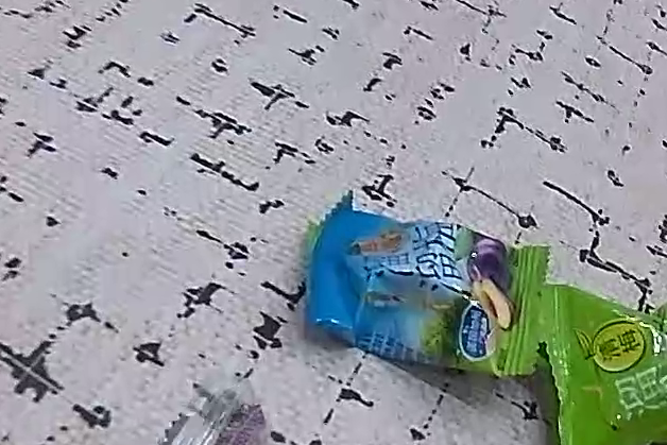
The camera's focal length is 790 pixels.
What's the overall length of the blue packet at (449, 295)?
5.8 centimetres

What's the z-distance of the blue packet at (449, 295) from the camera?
18.0 centimetres

